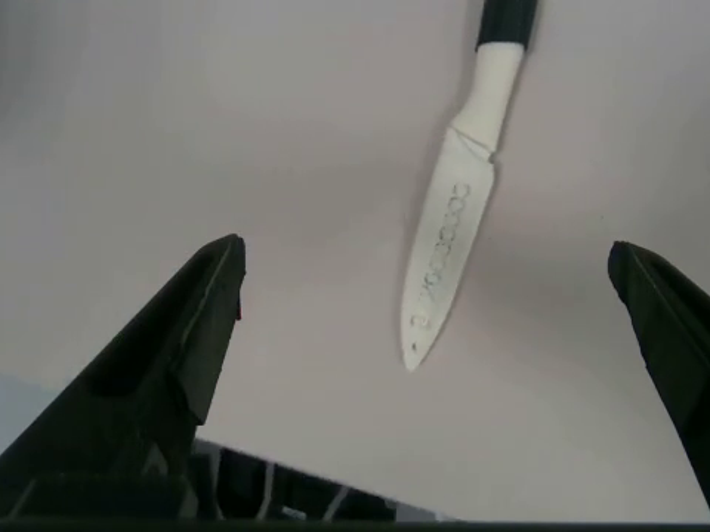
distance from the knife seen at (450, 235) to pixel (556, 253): 5.4 centimetres.
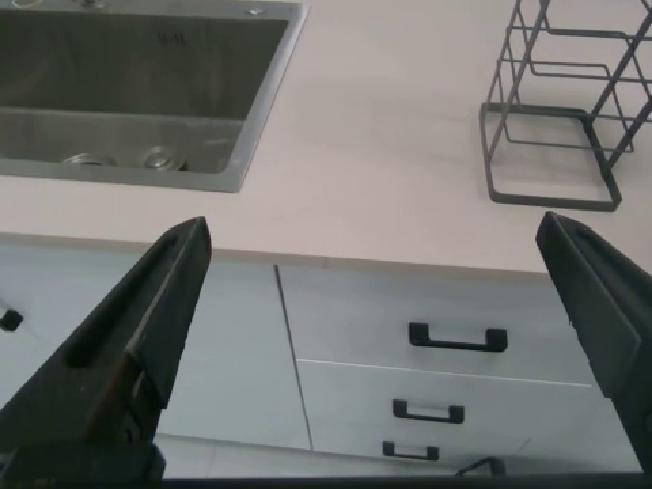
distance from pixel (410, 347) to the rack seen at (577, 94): 38.5 centimetres.
